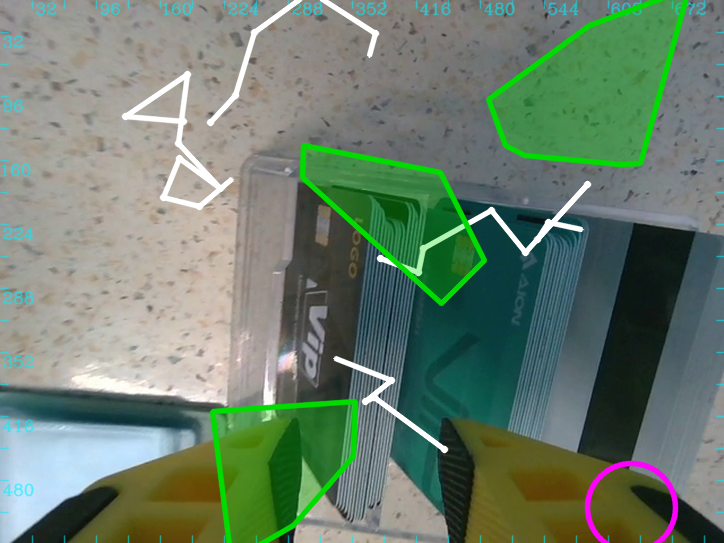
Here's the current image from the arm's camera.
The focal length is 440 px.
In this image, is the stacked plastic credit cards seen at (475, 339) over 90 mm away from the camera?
yep
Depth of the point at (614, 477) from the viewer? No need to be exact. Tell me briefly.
65 mm, roughly.
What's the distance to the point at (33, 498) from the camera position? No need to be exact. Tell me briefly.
I'd estimate 158 mm.
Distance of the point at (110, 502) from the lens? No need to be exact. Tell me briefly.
The camera is 61 mm from the point at (110, 502).
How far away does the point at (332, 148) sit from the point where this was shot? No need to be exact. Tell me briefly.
About 153 mm from the camera.
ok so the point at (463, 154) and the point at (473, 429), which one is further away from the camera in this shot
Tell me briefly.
The point at (463, 154) is farther.
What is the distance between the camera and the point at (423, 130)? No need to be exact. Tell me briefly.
Estimated at 156 mm.
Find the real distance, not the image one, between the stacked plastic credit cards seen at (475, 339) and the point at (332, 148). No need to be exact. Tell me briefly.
Somewhere around 82 mm.
